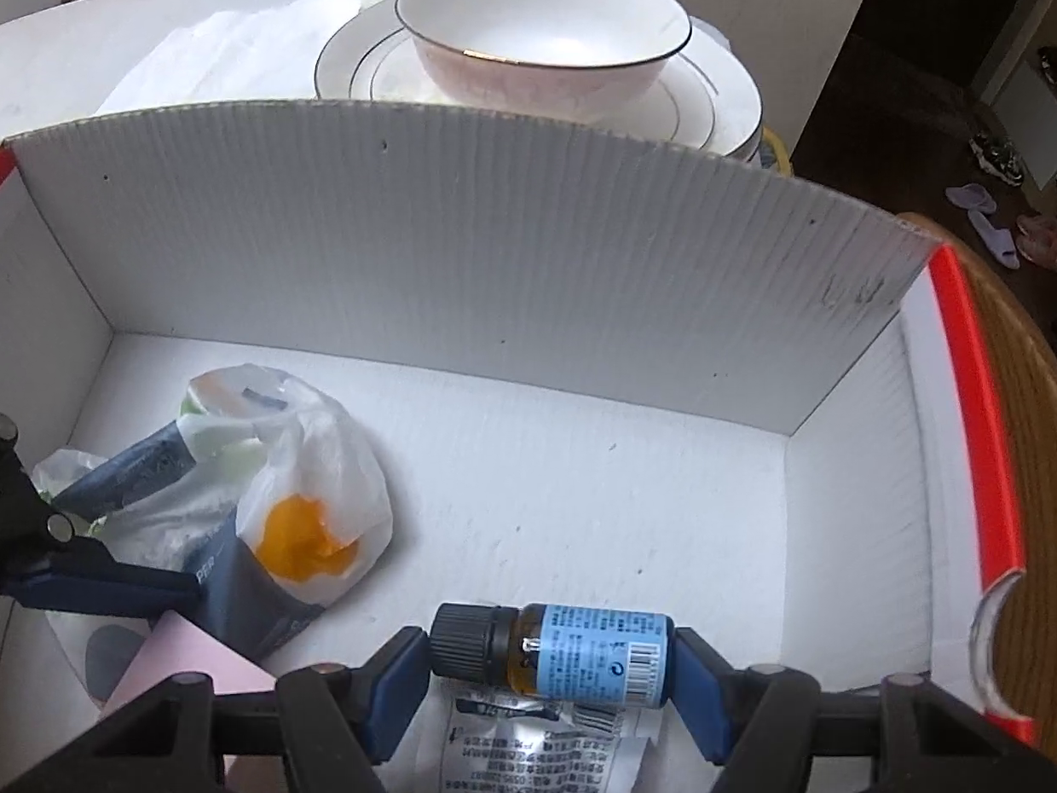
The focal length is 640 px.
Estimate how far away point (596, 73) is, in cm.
17.9
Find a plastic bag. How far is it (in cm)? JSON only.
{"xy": [258, 492], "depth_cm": 14.5}
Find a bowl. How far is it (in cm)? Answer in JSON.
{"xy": [566, 38], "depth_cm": 22.3}
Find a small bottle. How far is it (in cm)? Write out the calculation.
Pixel: (575, 654)
Edges: (546, 697), (553, 604)
Apparent size = √((553 - 546)² + (697 - 604)²) = 93 px
Real size ≈ 2.2 cm
Depth = focal length × real size / apparent size = 640 × 2.2 / 93 = 15.1 cm
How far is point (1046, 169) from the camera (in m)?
1.568
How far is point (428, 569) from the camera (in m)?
0.194
